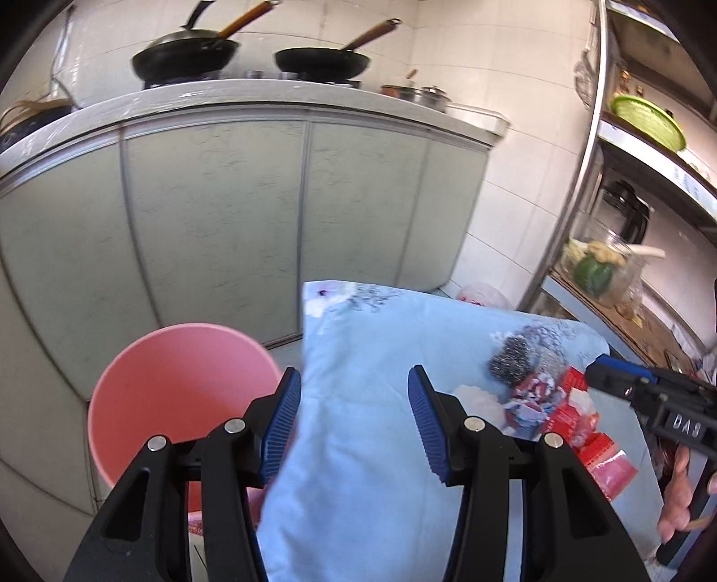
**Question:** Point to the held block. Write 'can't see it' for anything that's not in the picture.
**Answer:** can't see it

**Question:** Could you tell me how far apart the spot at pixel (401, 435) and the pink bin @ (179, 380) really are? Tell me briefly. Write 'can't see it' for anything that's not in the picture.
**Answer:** It comes to 28.6 centimeters.

